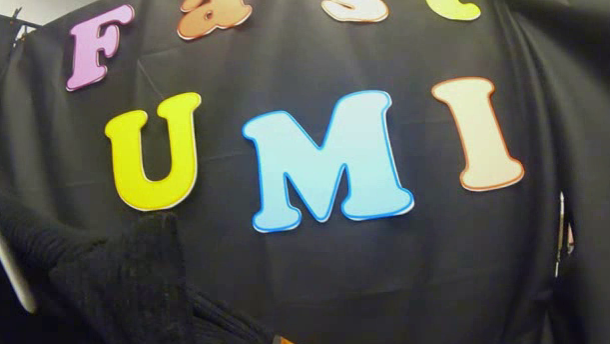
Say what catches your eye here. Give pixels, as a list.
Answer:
- garment (146, 306)

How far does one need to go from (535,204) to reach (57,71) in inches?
56.41

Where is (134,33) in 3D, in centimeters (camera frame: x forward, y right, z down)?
(80.9, -50.9, -51.0)

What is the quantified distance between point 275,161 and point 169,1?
731 mm

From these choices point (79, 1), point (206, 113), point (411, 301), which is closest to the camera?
point (411, 301)

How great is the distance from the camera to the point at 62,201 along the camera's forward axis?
68.2 cm

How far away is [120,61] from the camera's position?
30.91 inches

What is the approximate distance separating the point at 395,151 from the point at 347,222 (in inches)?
7.63

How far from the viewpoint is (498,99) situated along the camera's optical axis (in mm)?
650

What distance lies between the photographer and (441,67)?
0.68 m

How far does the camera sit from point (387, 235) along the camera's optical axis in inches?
24.18

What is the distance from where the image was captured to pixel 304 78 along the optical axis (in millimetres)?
709

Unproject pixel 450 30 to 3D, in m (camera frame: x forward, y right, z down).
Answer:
(0.702, 0.390, -0.427)

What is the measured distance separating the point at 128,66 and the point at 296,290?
0.81 metres

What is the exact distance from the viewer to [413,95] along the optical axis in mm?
672

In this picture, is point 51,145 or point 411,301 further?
point 51,145

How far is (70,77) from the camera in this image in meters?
0.79

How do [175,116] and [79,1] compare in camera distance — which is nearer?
[175,116]
